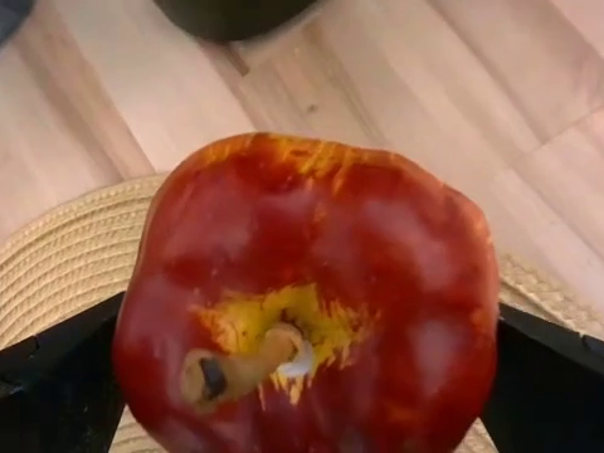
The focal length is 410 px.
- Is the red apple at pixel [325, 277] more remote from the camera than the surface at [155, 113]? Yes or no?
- No
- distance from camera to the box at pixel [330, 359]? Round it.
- No box in view, so I can't say.
